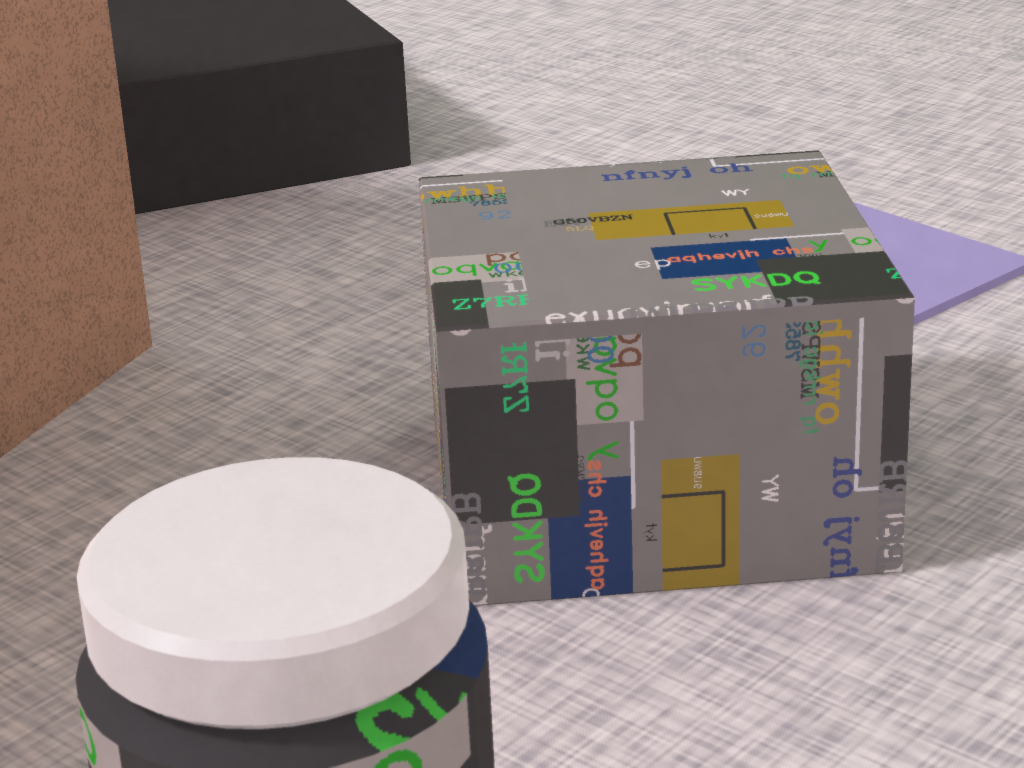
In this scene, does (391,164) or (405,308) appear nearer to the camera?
(405,308)

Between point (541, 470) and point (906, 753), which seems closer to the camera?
point (906, 753)

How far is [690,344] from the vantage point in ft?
1.54

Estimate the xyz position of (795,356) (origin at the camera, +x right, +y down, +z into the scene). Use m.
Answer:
(0.065, -0.006, 0.473)

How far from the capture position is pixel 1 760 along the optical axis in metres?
0.45

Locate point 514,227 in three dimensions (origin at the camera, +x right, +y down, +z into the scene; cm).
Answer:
(0.1, -3.9, 51.7)

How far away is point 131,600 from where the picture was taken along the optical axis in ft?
0.99

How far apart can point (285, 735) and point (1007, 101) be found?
0.59 meters

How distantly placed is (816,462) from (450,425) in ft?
0.29

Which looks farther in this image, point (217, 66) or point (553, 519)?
point (217, 66)

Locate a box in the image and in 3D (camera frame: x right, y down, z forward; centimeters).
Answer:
(665, 376), at (3.5, -0.2, 47.3)

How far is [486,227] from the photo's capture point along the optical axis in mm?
517

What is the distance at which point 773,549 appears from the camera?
49.5 centimetres

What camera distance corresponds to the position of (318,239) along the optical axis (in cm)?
71.6

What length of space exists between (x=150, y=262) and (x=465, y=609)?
411 millimetres

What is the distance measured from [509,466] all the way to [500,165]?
1.027 ft

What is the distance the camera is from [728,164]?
0.55 meters

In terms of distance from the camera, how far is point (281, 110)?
2.462 ft
